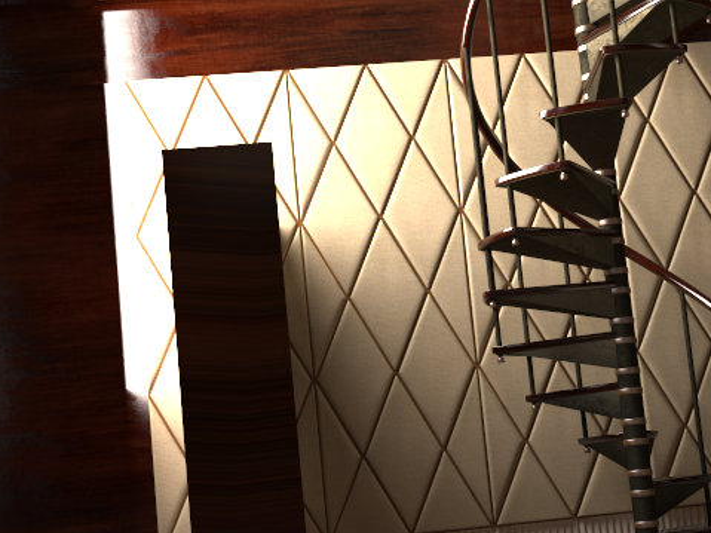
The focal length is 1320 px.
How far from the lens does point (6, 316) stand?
4818 mm

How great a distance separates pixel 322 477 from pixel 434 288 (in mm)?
806

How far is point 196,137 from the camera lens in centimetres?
493

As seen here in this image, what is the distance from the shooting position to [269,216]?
3.66 meters

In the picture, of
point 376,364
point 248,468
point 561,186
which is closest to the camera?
point 248,468

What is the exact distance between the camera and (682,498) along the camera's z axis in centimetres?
436

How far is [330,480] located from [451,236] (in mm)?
1009

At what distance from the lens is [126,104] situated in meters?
4.94

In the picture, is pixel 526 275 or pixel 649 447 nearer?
pixel 649 447

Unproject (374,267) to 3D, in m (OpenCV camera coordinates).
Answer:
(0.07, 0.01, 4.88)

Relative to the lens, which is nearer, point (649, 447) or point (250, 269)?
point (250, 269)

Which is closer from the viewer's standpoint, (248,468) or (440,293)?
(248,468)

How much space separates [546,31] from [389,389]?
1464 mm

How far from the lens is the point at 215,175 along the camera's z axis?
12.0 ft

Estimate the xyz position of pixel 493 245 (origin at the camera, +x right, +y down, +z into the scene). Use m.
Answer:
(0.45, -0.07, 4.28)

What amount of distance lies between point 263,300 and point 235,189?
321mm

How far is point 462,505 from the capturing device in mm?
4757

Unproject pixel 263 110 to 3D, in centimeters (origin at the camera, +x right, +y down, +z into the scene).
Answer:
(-34, -58, 496)

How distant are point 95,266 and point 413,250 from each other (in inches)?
46.0

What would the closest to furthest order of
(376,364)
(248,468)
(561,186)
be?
(248,468), (561,186), (376,364)

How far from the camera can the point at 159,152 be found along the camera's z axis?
4.91 m

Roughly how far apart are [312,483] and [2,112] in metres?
1.79

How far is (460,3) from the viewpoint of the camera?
17.0 ft
